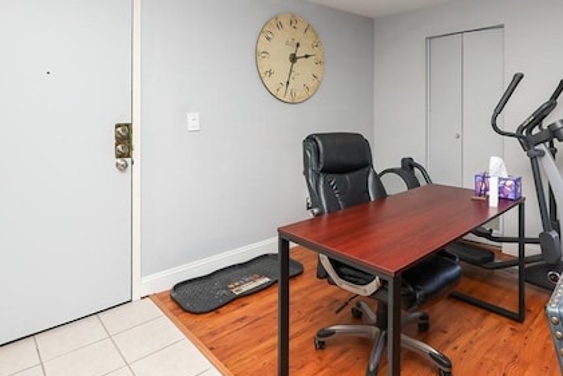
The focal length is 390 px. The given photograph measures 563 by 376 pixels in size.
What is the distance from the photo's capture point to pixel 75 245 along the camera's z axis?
2.42m

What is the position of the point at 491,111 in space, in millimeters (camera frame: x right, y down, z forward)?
(1849, -672, 3201)

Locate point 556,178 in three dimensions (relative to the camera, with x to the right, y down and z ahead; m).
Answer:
(1.85, -0.06, 2.45)

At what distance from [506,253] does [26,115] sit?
360 cm

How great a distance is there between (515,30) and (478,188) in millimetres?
1603

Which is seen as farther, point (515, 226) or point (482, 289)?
point (515, 226)

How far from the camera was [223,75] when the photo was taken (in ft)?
9.52

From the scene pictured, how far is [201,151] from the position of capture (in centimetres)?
287

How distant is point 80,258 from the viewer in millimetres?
2451

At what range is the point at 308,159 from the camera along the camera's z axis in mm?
2163

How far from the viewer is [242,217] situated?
3194mm

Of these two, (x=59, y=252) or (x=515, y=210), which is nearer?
(x=59, y=252)

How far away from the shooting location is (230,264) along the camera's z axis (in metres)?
3.14

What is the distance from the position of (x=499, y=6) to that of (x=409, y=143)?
1.46 m

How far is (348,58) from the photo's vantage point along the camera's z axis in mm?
3761

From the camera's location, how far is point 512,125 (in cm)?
307

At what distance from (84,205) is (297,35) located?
212 cm

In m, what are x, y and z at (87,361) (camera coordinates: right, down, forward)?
(-0.95, 0.85, 2.10)

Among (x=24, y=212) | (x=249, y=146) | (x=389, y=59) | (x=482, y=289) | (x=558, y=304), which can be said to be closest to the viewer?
(x=558, y=304)

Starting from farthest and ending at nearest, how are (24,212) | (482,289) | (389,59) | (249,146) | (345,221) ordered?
(389,59), (249,146), (482,289), (24,212), (345,221)

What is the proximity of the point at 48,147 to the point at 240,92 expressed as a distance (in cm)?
133

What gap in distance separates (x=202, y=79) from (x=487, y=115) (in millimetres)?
2434

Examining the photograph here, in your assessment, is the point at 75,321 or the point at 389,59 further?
the point at 389,59
